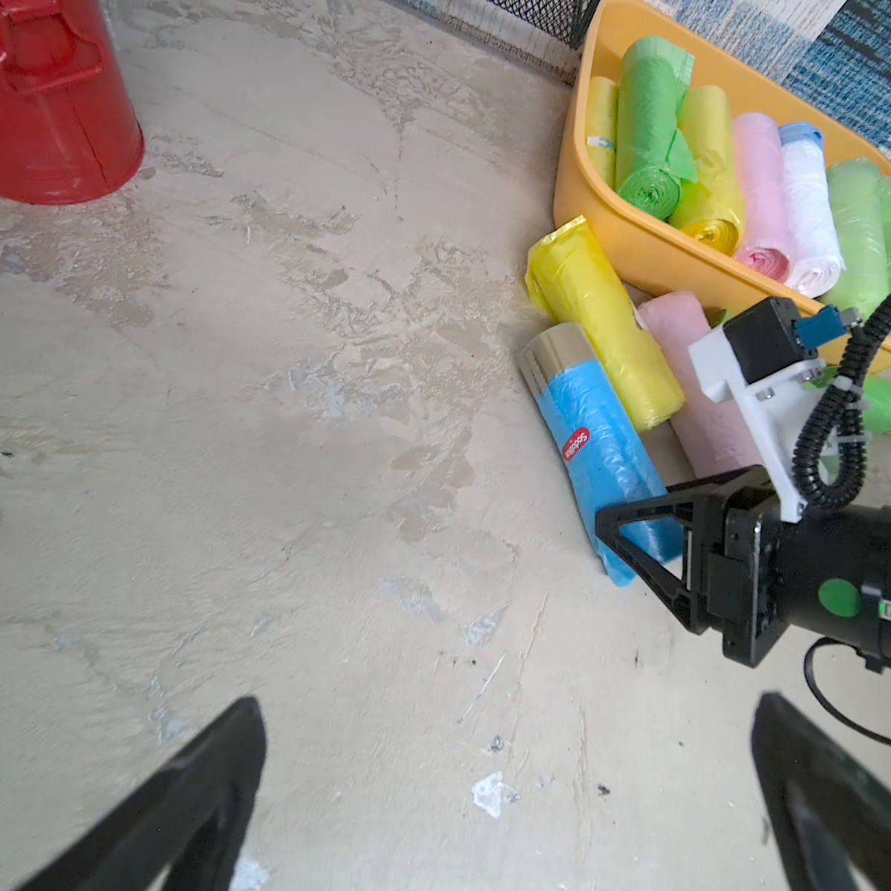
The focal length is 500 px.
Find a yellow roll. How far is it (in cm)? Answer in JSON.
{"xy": [572, 283], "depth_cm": 32.6}
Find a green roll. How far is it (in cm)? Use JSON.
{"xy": [656, 69], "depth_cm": 37.0}
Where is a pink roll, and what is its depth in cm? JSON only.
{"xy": [765, 252], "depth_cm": 33.4}
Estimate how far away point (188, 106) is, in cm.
31.1
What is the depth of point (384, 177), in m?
0.350
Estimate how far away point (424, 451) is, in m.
0.288
